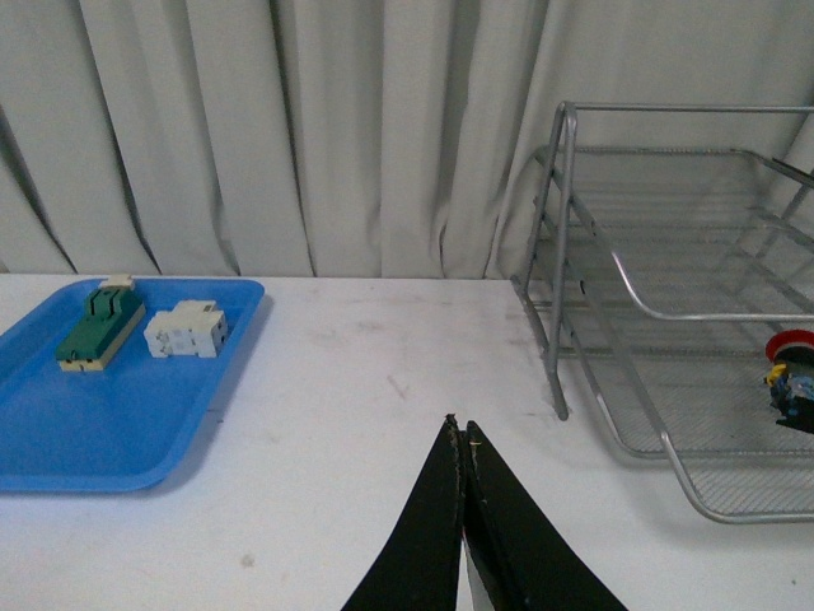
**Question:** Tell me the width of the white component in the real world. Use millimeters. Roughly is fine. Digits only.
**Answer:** 82

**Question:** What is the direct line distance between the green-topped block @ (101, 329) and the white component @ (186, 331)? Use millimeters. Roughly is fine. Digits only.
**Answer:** 101

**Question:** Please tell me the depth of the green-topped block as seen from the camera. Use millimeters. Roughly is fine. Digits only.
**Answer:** 549

